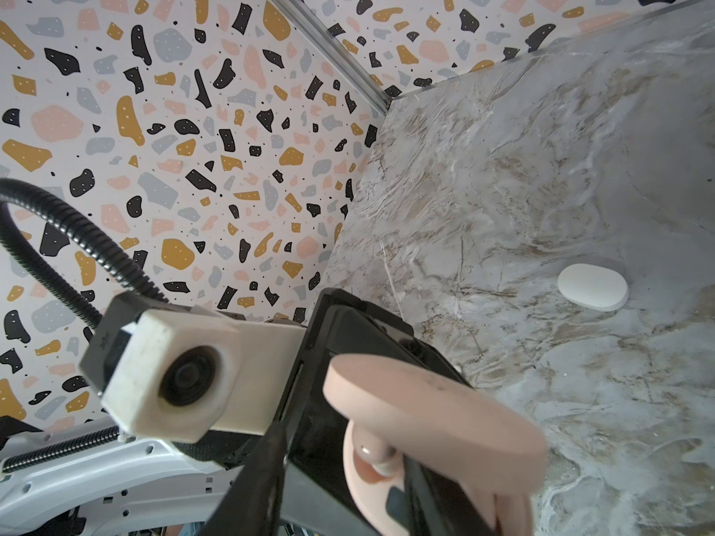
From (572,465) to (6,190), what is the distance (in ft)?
1.498

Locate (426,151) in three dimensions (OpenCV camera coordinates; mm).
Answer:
(140, -221, 614)

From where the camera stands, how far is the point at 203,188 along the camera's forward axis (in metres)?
0.614

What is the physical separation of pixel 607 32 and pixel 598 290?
362 millimetres

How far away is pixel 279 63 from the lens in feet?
2.133

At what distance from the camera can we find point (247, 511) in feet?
0.199

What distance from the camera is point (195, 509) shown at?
0.358 metres

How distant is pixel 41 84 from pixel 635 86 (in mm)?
852

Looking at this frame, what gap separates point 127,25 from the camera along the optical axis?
497 millimetres

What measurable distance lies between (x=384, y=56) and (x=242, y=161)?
38.9 centimetres

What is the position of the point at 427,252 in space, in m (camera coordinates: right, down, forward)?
(0.121, -0.026, 0.529)

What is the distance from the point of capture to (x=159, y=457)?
0.805 ft

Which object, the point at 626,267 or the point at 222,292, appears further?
the point at 222,292

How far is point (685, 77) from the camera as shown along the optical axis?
1.156 feet

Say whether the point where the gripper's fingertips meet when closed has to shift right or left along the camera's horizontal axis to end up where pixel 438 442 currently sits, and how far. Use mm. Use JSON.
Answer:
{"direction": "right", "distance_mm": 22}

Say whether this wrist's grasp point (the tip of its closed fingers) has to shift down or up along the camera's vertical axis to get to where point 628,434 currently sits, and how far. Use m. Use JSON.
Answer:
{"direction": "down", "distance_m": 0.095}

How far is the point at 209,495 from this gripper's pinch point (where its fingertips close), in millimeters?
383

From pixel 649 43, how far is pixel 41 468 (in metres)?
0.770

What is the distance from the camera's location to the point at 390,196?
651mm

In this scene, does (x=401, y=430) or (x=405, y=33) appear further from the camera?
(x=405, y=33)

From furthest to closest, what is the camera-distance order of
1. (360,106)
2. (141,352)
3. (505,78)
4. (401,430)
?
1. (360,106)
2. (505,78)
3. (141,352)
4. (401,430)

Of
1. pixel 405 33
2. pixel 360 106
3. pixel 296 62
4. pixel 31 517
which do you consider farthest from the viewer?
pixel 360 106

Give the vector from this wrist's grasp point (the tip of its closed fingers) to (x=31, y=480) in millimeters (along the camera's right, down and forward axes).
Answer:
(-262, 113, 140)

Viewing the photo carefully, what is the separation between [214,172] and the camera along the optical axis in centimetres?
61.9

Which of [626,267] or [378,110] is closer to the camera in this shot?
[626,267]

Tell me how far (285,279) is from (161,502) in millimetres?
478

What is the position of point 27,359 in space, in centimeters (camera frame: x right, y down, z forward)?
(-57.4, 14.8, 49.5)
